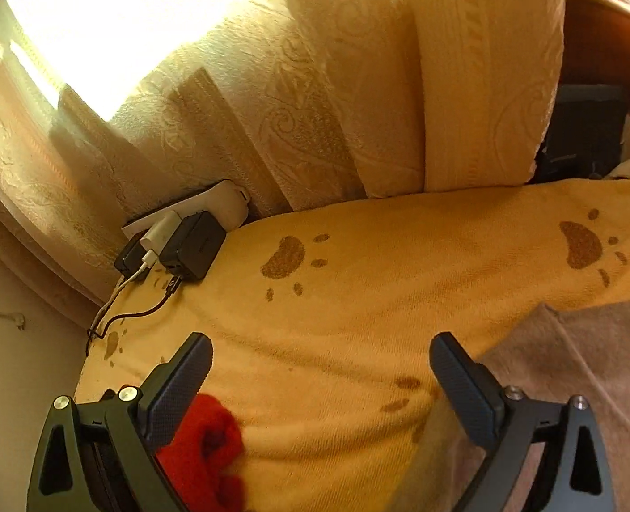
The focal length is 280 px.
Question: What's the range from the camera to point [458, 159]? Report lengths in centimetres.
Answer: Point [458, 159] sits about 15.5 cm away.

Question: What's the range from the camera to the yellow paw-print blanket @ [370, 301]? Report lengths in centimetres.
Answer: The yellow paw-print blanket @ [370, 301] sits about 15.3 cm away.

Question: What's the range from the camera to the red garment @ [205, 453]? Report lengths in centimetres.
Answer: The red garment @ [205, 453] sits about 11.4 cm away.

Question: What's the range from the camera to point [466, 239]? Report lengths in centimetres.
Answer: Point [466, 239] sits about 15.0 cm away.

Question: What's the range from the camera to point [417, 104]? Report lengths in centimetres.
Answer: Point [417, 104] sits about 13.6 cm away.

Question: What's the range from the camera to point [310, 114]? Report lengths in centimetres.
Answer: Point [310, 114] sits about 16.2 cm away.

